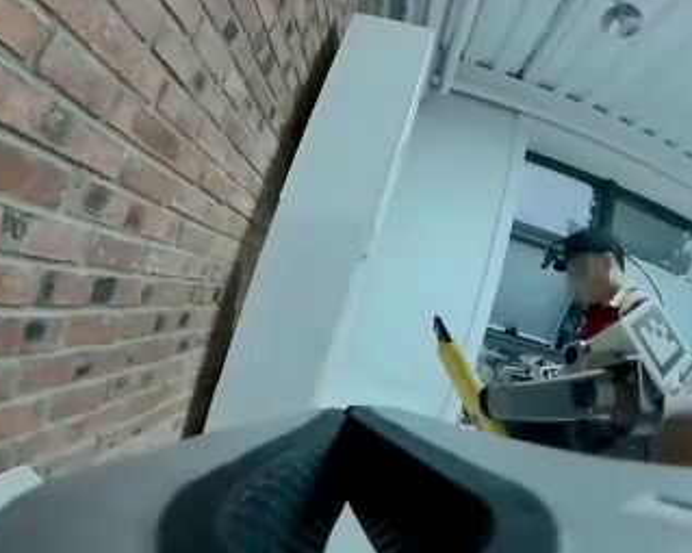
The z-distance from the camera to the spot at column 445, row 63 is 164.5cm.
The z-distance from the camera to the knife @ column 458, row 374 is 23.3cm.
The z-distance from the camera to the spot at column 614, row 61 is 147.5cm.
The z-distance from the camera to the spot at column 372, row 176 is 79.5cm.
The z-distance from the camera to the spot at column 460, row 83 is 201.5cm.
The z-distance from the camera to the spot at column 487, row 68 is 199.7cm.
